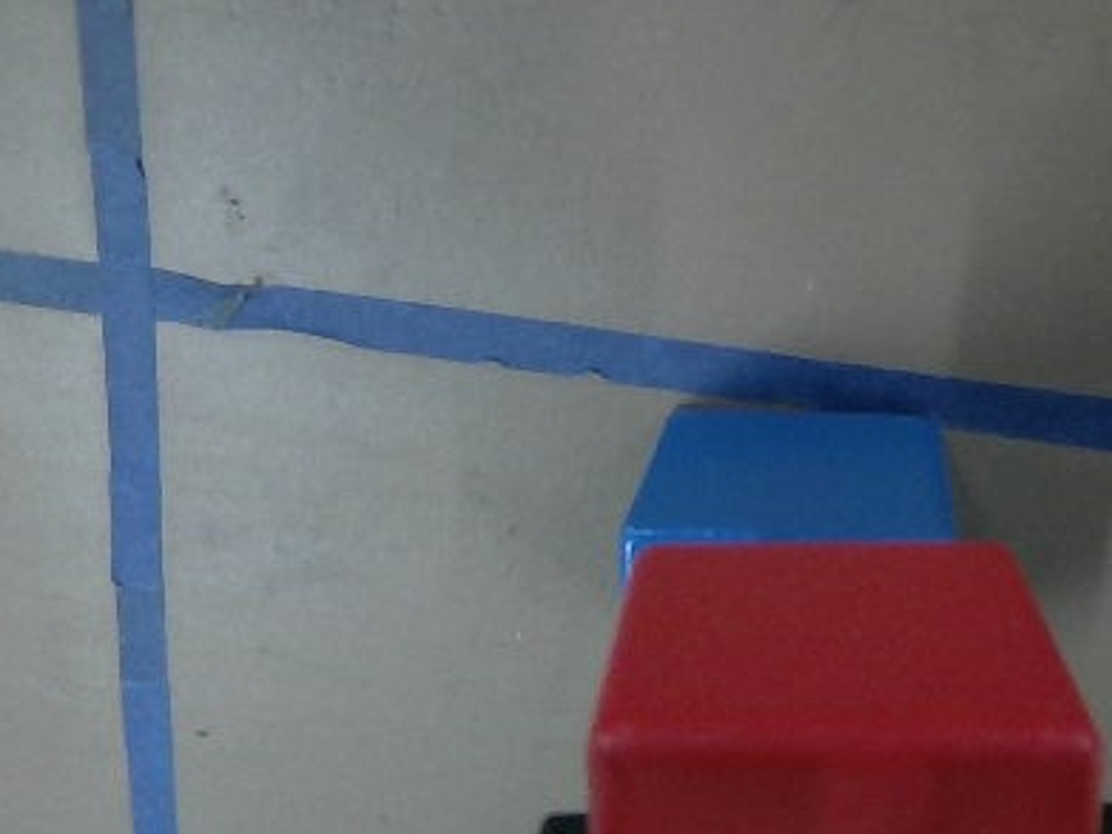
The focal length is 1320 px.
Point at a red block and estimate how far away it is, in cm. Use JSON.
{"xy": [848, 738], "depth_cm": 12.9}
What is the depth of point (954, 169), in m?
0.218
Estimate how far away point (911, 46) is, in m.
0.212
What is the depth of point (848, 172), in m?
0.220
